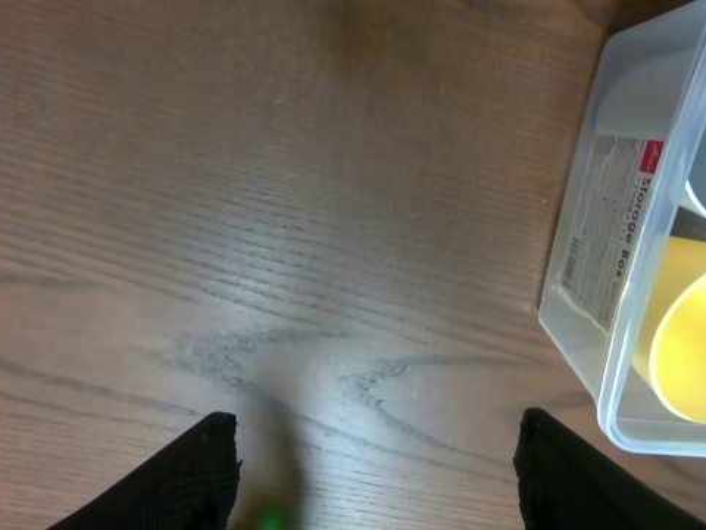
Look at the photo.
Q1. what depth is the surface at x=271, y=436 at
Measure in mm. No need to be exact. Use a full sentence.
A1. In camera coordinates, the surface at x=271, y=436 has a depth of 304 mm.

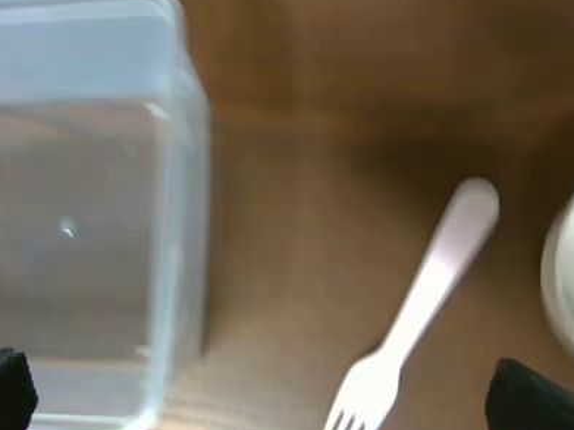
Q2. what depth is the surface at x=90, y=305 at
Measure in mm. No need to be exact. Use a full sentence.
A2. In camera coordinates, the surface at x=90, y=305 has a depth of 268 mm.

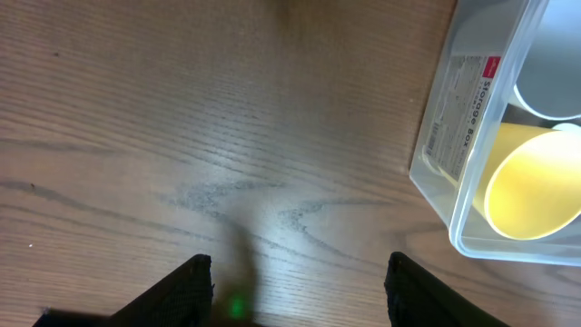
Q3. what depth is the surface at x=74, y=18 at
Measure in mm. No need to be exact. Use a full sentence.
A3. In camera coordinates, the surface at x=74, y=18 has a depth of 217 mm.

